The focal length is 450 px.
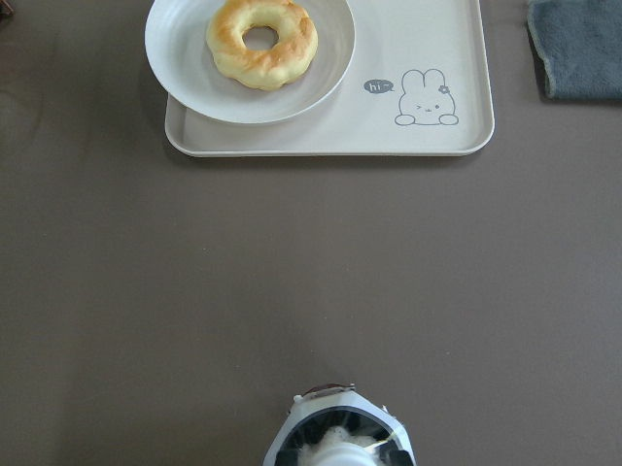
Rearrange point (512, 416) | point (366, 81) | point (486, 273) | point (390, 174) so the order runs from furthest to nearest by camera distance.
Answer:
1. point (366, 81)
2. point (390, 174)
3. point (486, 273)
4. point (512, 416)

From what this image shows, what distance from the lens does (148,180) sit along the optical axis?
1.387 feet

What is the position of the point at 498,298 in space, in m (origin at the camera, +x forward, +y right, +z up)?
(0.380, 0.157, -0.053)

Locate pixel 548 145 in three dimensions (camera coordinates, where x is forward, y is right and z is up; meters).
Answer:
(0.420, 0.221, 0.084)

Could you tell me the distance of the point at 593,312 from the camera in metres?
0.374

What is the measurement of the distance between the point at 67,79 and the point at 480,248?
43.6 cm

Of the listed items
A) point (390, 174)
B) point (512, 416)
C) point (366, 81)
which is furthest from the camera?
point (366, 81)

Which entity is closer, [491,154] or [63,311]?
[63,311]

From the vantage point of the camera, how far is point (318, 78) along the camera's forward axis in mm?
442

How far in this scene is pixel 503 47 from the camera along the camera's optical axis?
0.454 metres

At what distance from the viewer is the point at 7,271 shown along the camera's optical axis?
401 millimetres

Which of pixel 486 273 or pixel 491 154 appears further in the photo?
pixel 491 154

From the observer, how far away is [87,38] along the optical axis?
474 mm

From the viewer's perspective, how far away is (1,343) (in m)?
0.382

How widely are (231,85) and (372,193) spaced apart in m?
0.173

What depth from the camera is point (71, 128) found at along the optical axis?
44.2cm

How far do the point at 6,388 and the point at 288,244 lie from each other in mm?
262

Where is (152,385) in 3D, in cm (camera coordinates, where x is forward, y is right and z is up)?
(36.8, -13.0, -12.2)

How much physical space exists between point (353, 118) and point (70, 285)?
298mm

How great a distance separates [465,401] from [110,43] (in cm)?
48.3

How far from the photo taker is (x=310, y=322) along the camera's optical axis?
1.243 ft

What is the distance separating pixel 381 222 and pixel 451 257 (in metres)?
0.067

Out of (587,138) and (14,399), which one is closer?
(14,399)
